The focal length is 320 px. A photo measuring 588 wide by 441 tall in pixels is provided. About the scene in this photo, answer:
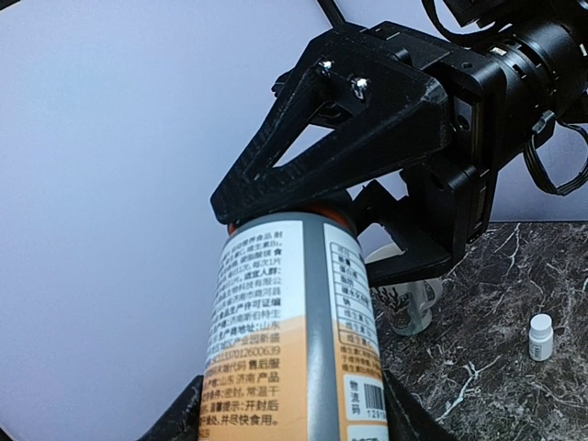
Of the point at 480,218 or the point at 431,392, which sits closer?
the point at 480,218

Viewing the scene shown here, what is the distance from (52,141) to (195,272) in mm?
372

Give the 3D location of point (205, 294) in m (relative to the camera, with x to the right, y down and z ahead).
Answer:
(-0.157, 0.140, 0.585)

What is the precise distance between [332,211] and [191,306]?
536 mm

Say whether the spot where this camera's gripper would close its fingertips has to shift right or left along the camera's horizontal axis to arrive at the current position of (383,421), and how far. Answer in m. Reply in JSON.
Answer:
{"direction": "right", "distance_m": 0.022}

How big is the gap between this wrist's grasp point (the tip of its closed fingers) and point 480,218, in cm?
11.0

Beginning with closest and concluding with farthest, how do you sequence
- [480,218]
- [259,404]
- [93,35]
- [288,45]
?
[259,404] < [480,218] < [93,35] < [288,45]

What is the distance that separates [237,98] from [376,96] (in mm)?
604

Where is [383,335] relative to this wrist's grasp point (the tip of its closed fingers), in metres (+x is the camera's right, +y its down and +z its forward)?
(0.168, 0.146, 0.419)

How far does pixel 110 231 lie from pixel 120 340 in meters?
0.20

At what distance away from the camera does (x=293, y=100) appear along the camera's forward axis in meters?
0.11

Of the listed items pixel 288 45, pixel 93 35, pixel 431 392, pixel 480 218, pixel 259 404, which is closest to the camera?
pixel 259 404

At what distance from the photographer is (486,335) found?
382mm

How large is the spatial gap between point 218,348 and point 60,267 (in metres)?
0.55

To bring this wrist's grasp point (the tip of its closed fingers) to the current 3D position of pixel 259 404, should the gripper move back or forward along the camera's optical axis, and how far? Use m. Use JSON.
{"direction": "back", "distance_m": 0.031}

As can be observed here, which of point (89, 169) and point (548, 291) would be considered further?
point (89, 169)

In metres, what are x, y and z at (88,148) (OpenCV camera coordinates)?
(-0.361, -0.134, 0.487)

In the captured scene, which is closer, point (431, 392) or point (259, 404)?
point (259, 404)

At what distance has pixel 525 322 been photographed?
1.162ft

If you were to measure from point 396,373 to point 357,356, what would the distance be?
0.42 meters

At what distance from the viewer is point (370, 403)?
0.07 meters

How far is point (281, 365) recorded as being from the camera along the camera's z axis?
6.7 cm

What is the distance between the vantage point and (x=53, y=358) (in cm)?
43.8

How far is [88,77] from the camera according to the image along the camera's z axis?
479mm

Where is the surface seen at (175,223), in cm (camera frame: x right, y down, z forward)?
(-20.7, 0.3, 56.5)

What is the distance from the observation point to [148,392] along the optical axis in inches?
20.41

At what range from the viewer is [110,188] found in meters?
0.51
